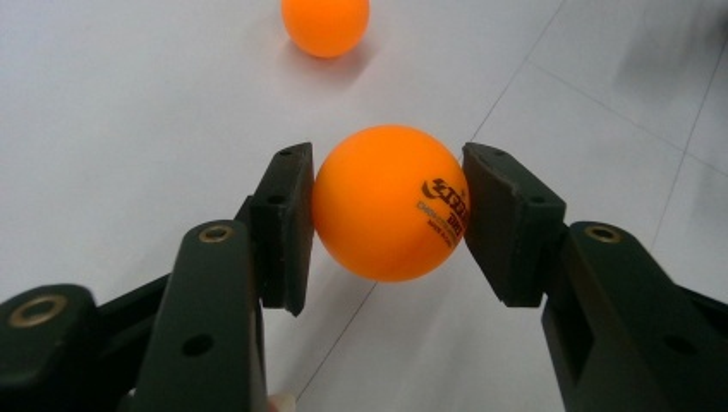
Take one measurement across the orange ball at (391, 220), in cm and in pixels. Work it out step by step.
Actual size: about 3.5 cm
Opposite edges: (391, 126), (391, 280)
Size in the image = 280 - 126 = 154 px
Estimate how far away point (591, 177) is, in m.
0.18
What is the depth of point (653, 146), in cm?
18.8
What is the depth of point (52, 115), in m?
0.16
